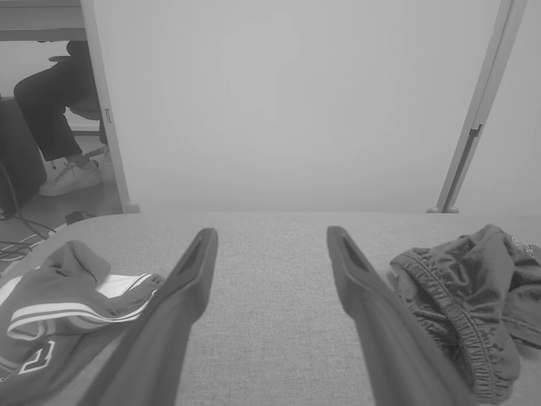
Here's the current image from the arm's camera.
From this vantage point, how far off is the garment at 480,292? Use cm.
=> 23.8
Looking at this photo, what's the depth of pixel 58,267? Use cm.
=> 31.2
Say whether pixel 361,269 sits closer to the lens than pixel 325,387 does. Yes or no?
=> Yes
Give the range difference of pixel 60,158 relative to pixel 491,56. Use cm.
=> 76.8
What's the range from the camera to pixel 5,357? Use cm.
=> 20.9
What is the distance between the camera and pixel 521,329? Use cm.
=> 25.3
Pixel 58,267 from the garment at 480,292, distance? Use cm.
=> 43.8
